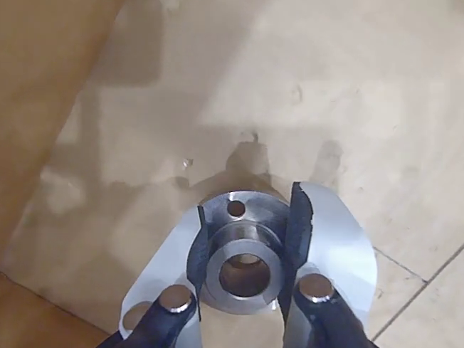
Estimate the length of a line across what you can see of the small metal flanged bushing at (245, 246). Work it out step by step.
True span ≈ 4.8 cm
Endpoints: (245, 191), (245, 314)
Span in pixels = 314 − 191 = 123 px
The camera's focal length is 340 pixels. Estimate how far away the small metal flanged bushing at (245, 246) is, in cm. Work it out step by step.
Distance = focal length × true span / span in pixels = 340 × 4.8 / 123 = 13.3 cm
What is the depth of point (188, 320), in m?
0.086
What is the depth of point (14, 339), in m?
0.139
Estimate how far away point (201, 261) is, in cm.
11.2
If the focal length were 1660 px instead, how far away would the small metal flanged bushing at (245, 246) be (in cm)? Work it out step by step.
Distance = focal length × true span / span in pixels = 1660 × 4.8 / 123 = 64.8 cm
